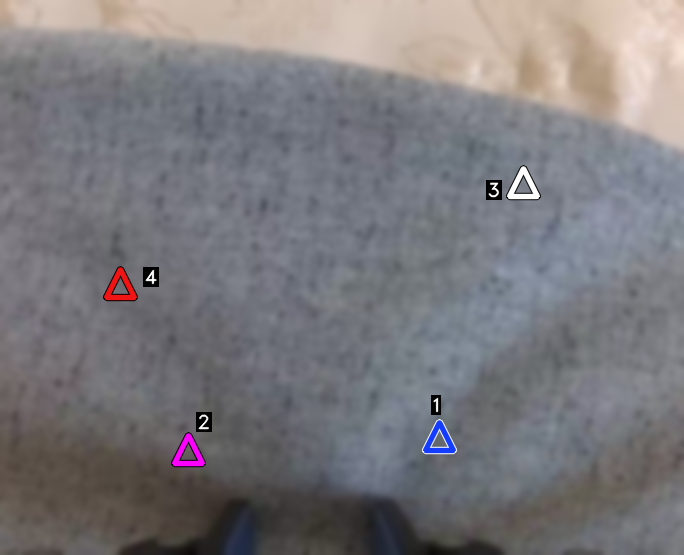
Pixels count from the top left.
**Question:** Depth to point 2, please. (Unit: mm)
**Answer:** Around 132 millimetres.

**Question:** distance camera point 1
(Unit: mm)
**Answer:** I'd say 136 millimetres.

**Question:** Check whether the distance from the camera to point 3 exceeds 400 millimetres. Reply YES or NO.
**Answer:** NO

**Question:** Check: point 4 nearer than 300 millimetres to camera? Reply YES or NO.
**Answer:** YES

